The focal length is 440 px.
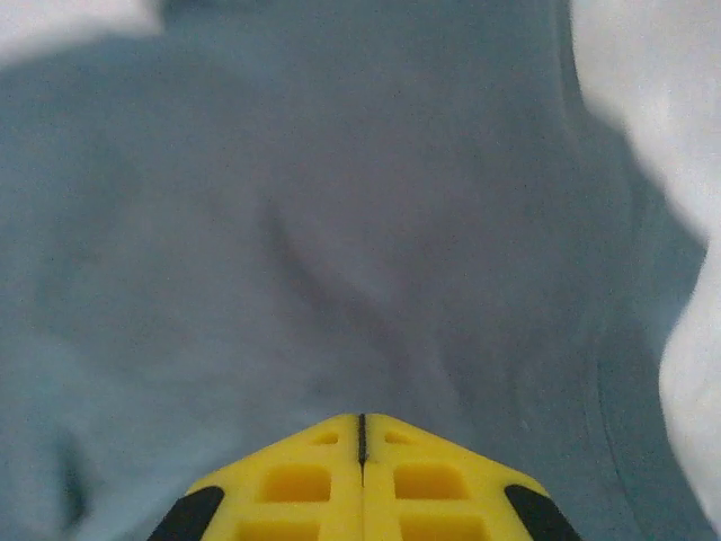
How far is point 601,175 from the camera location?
19.0cm

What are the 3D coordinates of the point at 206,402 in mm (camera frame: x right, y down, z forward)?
(-93, 82, 276)

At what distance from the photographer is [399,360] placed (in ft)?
0.774

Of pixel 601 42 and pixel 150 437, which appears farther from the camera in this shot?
pixel 150 437

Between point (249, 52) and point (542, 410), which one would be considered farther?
point (249, 52)

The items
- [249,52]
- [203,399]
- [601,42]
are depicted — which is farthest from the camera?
[203,399]

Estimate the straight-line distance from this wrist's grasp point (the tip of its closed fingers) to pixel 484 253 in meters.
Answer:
0.142

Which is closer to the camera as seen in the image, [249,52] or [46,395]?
[249,52]

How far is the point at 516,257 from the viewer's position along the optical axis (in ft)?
0.681

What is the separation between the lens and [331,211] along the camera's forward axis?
0.242m

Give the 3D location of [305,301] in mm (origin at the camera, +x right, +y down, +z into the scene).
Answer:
(-28, 17, 255)

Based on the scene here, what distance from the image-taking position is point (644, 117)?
0.182m

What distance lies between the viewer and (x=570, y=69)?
0.625ft

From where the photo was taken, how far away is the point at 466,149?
0.211m

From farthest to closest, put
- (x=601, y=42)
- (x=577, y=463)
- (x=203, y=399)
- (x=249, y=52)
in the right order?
(x=203, y=399) > (x=249, y=52) > (x=577, y=463) > (x=601, y=42)

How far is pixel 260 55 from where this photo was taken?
0.817 feet

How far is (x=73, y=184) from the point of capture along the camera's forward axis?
320 mm

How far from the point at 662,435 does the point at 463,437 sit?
3.45 inches

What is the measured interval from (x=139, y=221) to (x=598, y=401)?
0.291 metres

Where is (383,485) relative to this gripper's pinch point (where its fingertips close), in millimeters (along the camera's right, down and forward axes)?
(3, -4, -28)

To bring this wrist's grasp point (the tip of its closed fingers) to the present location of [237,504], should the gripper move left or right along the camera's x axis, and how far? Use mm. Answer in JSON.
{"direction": "left", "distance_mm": 18}

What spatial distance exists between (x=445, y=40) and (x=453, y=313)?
0.132 m

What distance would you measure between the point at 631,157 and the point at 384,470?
0.180m

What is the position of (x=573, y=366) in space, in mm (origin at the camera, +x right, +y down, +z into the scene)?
(101, 44, 203)

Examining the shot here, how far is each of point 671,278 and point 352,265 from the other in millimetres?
146

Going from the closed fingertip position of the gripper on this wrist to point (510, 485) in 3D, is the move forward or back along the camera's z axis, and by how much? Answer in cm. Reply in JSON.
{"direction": "back", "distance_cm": 2.9}

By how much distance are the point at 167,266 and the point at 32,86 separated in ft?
0.593
